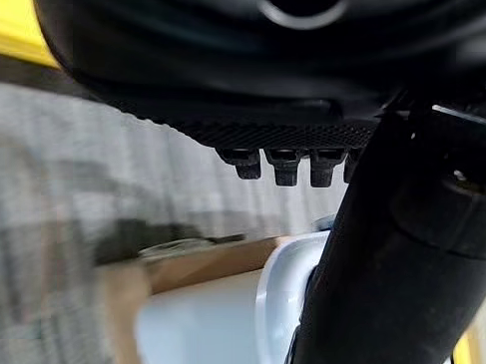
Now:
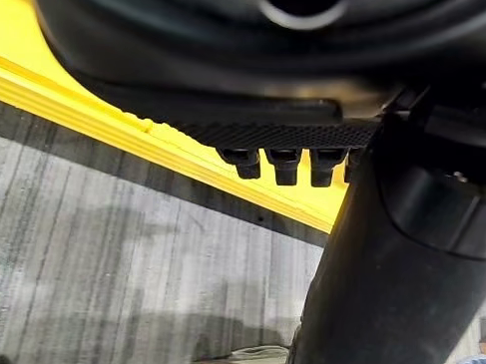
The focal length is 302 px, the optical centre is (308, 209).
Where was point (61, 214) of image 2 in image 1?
out of view
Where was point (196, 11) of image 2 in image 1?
on the gripper
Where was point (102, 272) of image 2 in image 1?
out of view
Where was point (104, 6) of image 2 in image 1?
on the gripper
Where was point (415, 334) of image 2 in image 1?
on the gripper
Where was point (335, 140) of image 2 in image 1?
on the gripper
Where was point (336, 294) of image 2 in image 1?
on the gripper
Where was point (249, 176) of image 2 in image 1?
on the gripper
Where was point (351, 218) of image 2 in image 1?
on the gripper
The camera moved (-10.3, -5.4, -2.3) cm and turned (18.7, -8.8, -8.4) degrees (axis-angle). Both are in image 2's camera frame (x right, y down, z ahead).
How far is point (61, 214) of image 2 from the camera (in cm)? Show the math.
Same point in image 1: out of view, so can't triangulate
Estimated depth ≈ 44.6 cm
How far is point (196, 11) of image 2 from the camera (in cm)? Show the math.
Same point in image 1: it moves with the camera, so can't triangulate
Estimated depth ≈ 4.4 cm
